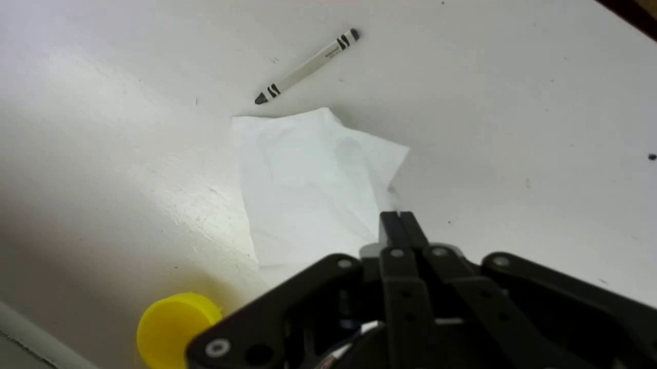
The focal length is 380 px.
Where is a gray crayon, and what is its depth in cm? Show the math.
Location: (307, 66)
Endpoints: (255, 103), (358, 30)
Span in pixels = √((358 − 255)² + (103 − 30)²) = 126 px
True span ≈ 9.1 cm
Depth = focal length × true span ÷ span in pixels = 380 × 9.1 ÷ 126 = 27.4 cm
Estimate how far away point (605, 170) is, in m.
0.27
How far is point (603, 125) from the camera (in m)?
0.27
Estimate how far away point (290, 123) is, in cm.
28.4
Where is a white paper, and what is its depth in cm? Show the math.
Location: (307, 189)
Endpoints: (242, 197), (398, 170)
Span in pixels = √((398 − 242)² + (197 − 170)²) = 158 px
True span ≈ 12.2 cm
Depth = focal length × true span ÷ span in pixels = 380 × 12.2 ÷ 158 = 29.3 cm
